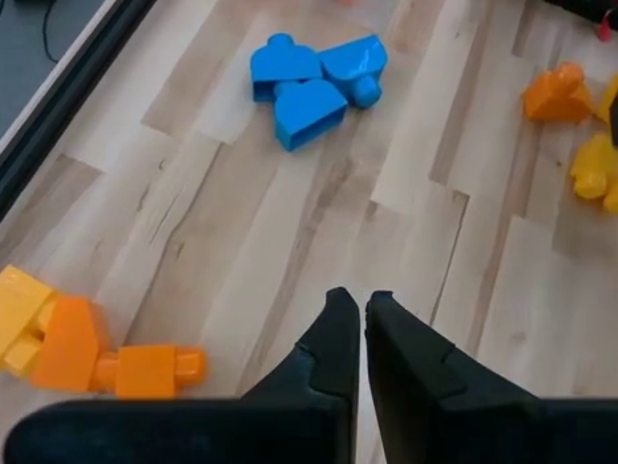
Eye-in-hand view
What's the camera depth reading for point (241, 318)?
[1] 34.9 centimetres [2] 70.8 centimetres
[1]

Depth to point (475, 317), please.
[1] 36.7 centimetres [2] 23.6 centimetres
[1]

What's the camera depth reading for point (328, 245)?
[1] 119.1 centimetres [2] 66.8 centimetres [3] 37.4 centimetres [4] 21.0 centimetres
[3]

